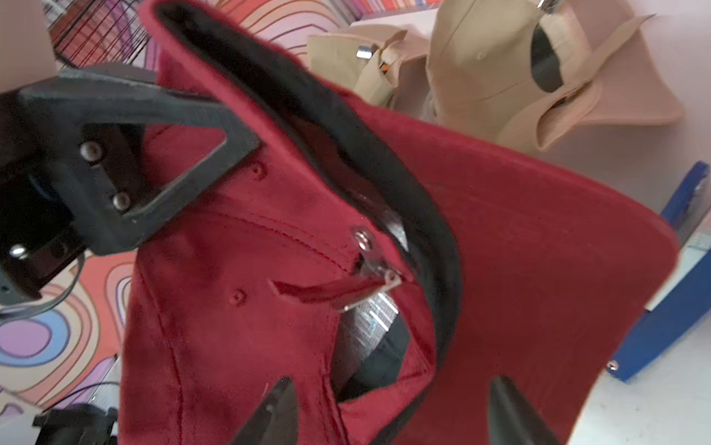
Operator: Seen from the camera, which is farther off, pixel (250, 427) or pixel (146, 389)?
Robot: Pixel (146, 389), by depth.
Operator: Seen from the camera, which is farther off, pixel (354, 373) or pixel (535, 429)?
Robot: Pixel (354, 373), by depth.
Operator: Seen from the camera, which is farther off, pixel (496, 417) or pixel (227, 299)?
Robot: Pixel (227, 299), by depth.
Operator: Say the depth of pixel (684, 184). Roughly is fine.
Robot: Around 24 centimeters.
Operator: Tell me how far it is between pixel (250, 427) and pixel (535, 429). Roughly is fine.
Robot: Estimated: 6 centimeters.
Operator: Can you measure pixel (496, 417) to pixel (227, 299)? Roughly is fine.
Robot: It's about 14 centimeters.
